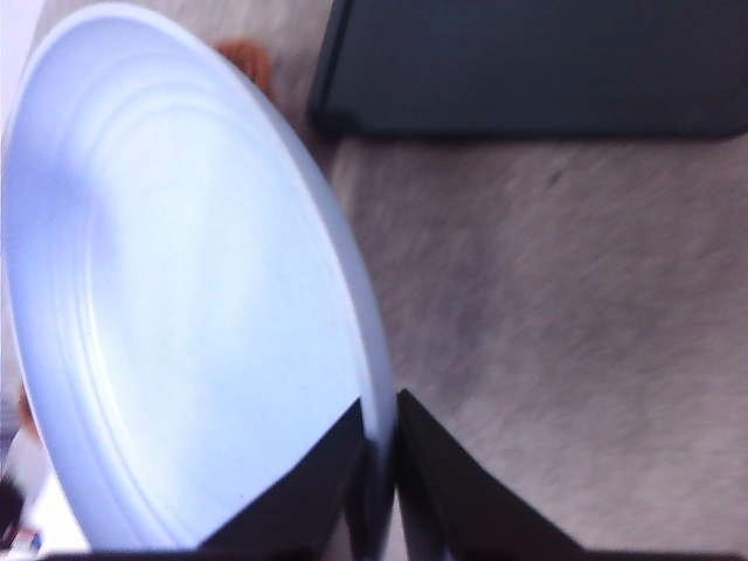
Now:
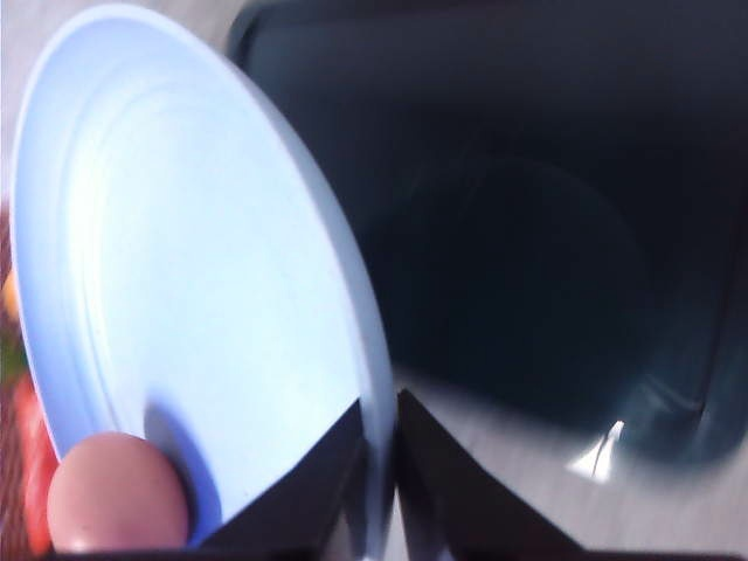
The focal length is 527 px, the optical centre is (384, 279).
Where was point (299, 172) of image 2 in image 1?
moved
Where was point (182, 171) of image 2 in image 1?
out of view
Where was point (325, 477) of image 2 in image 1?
on the gripper
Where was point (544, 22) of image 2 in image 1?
out of view
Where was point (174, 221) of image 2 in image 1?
out of view
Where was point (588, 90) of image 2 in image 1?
out of view
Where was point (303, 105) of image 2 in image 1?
out of view
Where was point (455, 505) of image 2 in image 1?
on the gripper
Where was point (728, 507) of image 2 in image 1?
out of view
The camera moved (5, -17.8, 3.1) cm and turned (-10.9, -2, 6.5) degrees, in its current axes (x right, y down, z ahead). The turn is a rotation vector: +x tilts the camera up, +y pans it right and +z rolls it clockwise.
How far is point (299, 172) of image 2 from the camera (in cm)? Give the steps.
Same point in image 1: it moved, so can't triangulate
Estimated depth ≈ 9.3 cm
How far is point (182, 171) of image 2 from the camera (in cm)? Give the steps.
Same point in image 1: out of view, so can't triangulate
Estimated depth ≈ 16.1 cm
